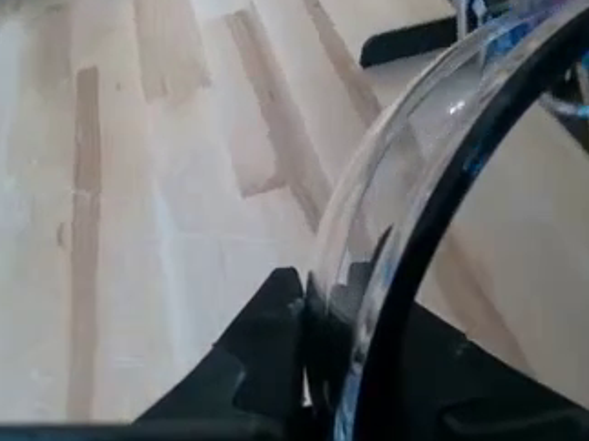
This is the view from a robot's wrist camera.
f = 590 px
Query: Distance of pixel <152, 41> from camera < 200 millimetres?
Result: no
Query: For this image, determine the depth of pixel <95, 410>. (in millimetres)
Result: 233
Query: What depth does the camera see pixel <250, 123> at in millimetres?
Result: 338
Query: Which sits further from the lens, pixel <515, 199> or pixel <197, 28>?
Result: pixel <197, 28>
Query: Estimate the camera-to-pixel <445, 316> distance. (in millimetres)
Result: 244
